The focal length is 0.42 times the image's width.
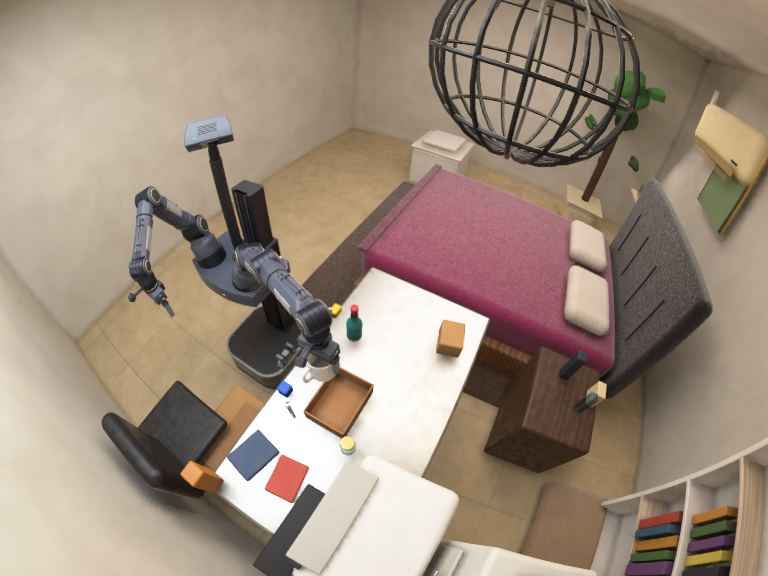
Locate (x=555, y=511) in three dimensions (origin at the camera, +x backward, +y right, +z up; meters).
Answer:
(-1.441, 1.055, -1.375)

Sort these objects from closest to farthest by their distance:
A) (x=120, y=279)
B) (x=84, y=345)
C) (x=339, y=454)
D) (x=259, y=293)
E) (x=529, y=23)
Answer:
(x=339, y=454) → (x=259, y=293) → (x=84, y=345) → (x=120, y=279) → (x=529, y=23)

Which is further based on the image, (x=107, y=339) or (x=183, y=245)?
(x=183, y=245)

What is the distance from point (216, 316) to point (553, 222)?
306.2 centimetres

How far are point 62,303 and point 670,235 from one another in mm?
4712

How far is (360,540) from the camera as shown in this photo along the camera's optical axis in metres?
0.755

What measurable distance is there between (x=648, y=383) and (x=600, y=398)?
1.428 metres

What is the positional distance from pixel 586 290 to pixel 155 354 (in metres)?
3.251

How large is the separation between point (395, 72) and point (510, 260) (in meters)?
3.516

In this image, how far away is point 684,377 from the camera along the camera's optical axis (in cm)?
162.6

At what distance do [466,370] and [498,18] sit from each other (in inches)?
162.56

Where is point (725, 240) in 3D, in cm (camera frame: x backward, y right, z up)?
(-150.8, 275.4, 38.3)

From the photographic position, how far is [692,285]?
118.7cm

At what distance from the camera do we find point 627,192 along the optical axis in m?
3.456

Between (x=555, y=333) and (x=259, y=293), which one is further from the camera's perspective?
(x=555, y=333)

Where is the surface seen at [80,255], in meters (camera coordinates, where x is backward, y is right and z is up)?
(-1.818, -2.531, 0.271)

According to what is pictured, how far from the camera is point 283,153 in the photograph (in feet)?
12.438

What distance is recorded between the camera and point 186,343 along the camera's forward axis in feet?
7.063

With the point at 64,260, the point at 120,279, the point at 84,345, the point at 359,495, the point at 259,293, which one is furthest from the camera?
the point at 120,279

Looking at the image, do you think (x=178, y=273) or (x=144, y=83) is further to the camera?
(x=178, y=273)

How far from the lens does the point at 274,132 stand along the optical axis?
3.452 metres

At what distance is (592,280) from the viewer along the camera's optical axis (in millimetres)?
2005

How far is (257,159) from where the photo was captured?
342.1 centimetres
